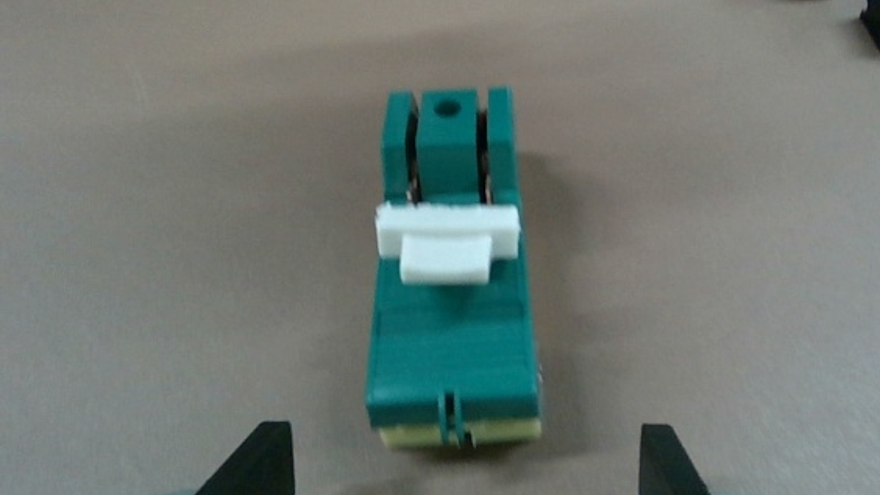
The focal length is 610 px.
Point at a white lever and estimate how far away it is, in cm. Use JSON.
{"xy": [445, 239], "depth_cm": 15.8}
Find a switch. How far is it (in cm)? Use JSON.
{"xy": [451, 302], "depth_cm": 16.5}
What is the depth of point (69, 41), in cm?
32.3
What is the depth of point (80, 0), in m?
0.35
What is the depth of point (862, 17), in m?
0.30
